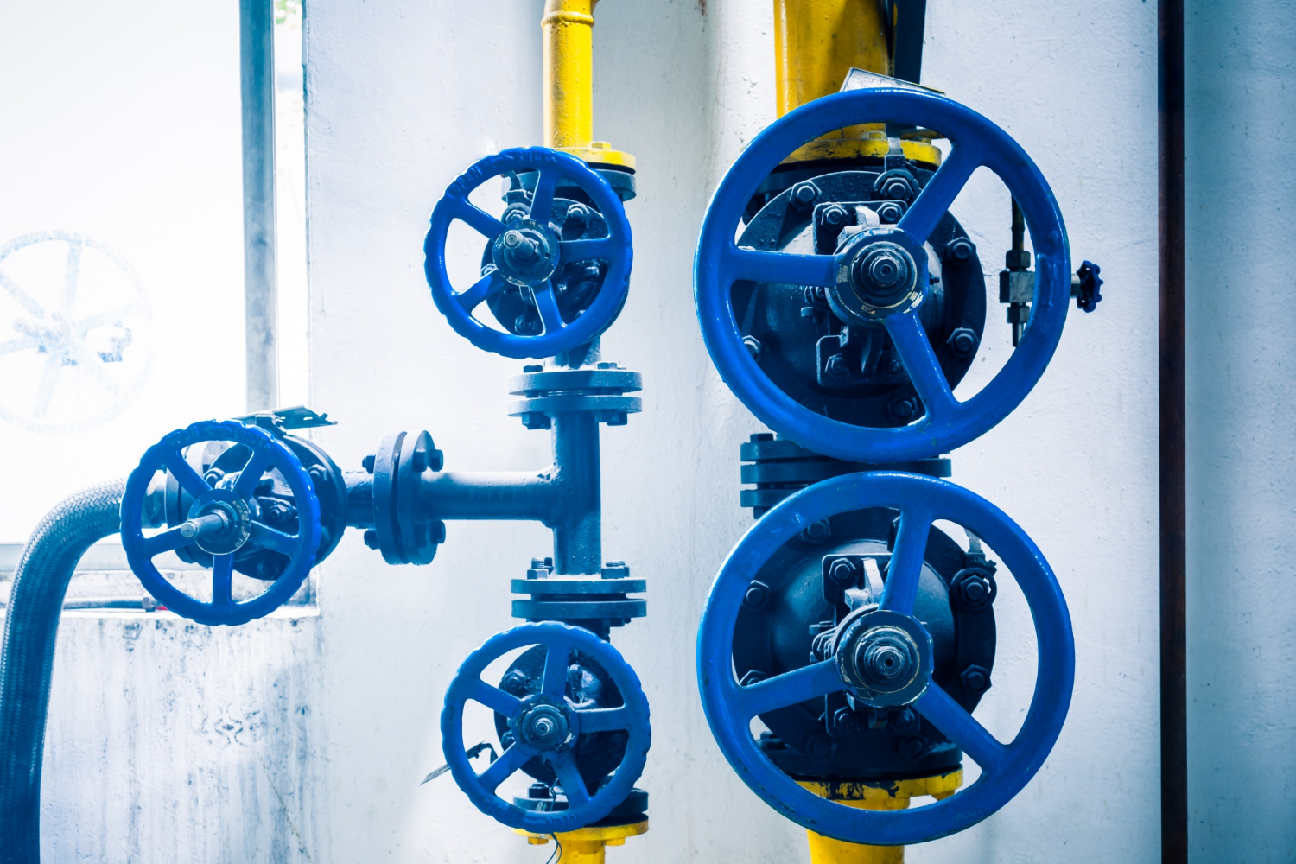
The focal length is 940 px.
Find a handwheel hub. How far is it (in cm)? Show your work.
Location: (883, 657)
Endpoints: (847, 617), (920, 695)
Apparent size = sqrt((920 - 847)^2 + (695 - 617)^2) = 107 px
True size ≈ 9.8 cm
Depth = focal length * true size / apparent size = 940 * 9.8 / 107 = 86.1 cm
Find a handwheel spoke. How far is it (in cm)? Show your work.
Location: (788, 689)
Endpoints: (739, 705), (839, 675)
Apparent size = sqrt((839 - 739)^2 + (705 - 675)^2) = 104 px
True size ≈ 9.9 cm
Depth = focal length * true size / apparent size = 940 * 9.9 / 104 = 89.5 cm
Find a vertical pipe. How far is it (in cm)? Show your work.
Location: (577, 495)
Endpoints: (575, 414), (578, 574)
Apparent size = sqrt((578 - 575)^2 + (574 - 414)^2) = 160 px
True size ≈ 20.0 cm
Depth = focal length * true size / apparent size = 940 * 20.0 / 160 = 117.5 cm
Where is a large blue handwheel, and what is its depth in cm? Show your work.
Location: (886, 280)
Endpoints: (738, 394), (1028, 158)
Apparent size = sqrt((1028 - 738)^2 + (394 - 158)^2) = 374 px
True size ≈ 35.4 cm
Depth = focal length * true size / apparent size = 940 * 35.4 / 374 = 89.0 cm
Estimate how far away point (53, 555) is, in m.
1.329
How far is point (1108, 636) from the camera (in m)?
1.352
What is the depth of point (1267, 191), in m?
1.338
